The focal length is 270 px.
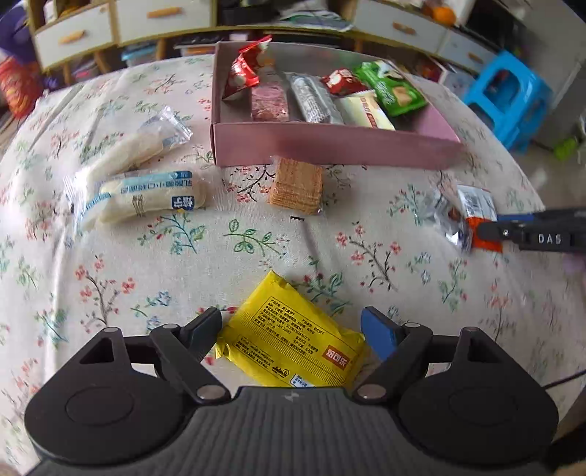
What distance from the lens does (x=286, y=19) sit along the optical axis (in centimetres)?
75.3

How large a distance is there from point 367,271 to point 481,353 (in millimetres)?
119

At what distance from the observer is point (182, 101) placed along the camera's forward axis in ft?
0.838

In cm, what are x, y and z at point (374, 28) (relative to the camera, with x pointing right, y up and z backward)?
(34.3, 90.9, -80.7)

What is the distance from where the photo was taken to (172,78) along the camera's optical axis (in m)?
0.281

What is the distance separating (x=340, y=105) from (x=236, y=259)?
0.196 m

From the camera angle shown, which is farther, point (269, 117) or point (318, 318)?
point (269, 117)

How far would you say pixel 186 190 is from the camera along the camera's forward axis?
0.179 m

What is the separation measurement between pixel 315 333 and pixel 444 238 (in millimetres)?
157

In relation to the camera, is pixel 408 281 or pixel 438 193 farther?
pixel 438 193

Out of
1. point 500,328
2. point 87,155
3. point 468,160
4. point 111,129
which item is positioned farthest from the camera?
point 468,160

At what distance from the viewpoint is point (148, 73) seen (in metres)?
0.284

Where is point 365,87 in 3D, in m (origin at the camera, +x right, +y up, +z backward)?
(0.087, 0.188, -0.270)

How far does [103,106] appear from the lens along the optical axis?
0.242m

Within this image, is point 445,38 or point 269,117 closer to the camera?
point 269,117

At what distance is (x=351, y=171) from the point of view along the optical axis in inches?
9.23

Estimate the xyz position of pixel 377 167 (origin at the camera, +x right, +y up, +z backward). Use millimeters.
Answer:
(83, 78, -244)

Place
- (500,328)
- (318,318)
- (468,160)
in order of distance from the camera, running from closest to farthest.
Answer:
(318,318) < (500,328) < (468,160)

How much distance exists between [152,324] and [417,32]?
1.358 meters

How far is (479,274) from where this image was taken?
20.1 centimetres

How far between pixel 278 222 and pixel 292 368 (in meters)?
0.104

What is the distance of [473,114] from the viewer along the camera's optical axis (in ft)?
1.219

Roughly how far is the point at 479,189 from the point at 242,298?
28.2 cm
